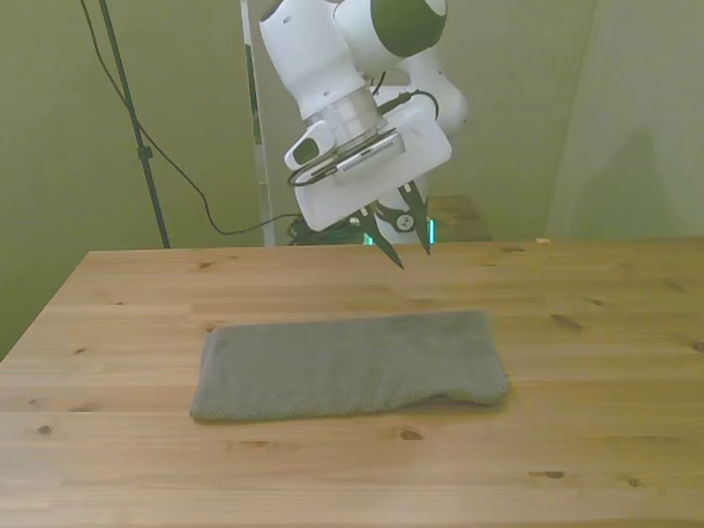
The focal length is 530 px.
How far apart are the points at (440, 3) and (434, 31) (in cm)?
2.9
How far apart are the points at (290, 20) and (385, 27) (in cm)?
10.7
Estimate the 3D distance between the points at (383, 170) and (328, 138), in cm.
8.2
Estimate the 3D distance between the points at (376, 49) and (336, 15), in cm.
6.9
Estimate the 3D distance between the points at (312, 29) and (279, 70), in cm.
6.0
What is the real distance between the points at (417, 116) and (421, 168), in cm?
6.0
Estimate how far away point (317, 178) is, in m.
0.65
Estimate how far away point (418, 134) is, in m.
0.64
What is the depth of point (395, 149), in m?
0.65
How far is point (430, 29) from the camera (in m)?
0.60
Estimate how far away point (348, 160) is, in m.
0.64
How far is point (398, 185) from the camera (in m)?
0.66
